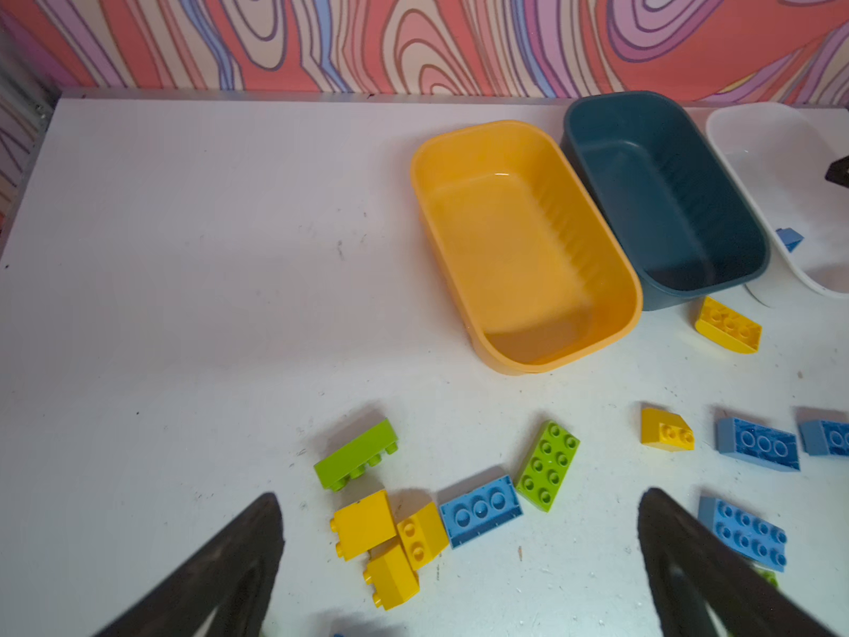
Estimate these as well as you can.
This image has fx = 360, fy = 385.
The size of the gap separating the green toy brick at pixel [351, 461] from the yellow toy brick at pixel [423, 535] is 4.4 centimetres.
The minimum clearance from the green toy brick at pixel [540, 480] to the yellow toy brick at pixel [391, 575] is 9.8 centimetres.
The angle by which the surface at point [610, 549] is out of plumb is 90 deg.
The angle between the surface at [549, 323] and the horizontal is 0 deg.
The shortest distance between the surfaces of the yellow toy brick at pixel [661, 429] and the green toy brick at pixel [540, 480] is 6.9 centimetres.
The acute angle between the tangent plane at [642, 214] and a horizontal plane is 1 deg.
